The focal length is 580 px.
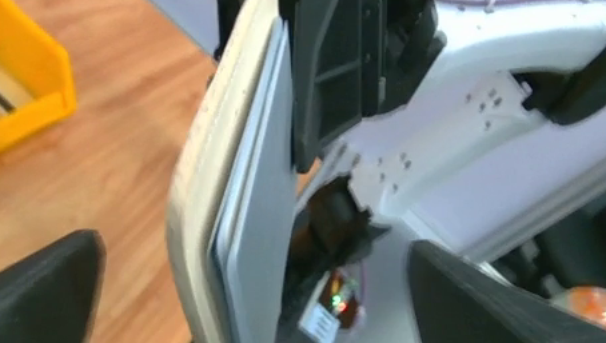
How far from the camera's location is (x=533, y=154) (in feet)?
2.896

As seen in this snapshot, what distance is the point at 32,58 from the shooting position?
0.589 metres

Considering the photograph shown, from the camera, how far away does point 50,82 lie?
594 millimetres

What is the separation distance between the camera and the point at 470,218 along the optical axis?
96.5 centimetres

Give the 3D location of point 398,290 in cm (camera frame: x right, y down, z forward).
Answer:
(13.3, 16.9, 83.9)

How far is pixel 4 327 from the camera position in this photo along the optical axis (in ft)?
0.299

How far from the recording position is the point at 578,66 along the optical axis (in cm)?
48.7

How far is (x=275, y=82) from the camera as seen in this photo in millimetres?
149

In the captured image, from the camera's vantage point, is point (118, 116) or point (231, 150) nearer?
point (231, 150)

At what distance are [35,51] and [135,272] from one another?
0.257 m

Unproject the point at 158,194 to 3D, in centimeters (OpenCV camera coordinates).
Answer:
(-16.9, 2.6, 65.7)

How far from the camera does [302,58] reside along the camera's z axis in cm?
19.2

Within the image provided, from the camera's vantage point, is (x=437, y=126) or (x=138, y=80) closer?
(x=437, y=126)

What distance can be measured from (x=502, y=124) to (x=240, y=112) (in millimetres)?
464

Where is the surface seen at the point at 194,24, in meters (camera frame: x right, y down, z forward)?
(-0.187, -0.249, 0.966)

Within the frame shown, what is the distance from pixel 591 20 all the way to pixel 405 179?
0.731 ft

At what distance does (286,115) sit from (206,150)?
2.33 inches

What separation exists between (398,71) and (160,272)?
35.4cm

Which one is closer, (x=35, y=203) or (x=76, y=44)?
(x=35, y=203)

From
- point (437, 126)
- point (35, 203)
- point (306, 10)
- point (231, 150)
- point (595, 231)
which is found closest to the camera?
point (231, 150)

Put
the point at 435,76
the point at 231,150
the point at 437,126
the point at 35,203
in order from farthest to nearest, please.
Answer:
the point at 437,126 > the point at 35,203 > the point at 435,76 > the point at 231,150

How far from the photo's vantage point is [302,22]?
20.0 centimetres

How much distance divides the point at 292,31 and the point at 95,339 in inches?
16.09
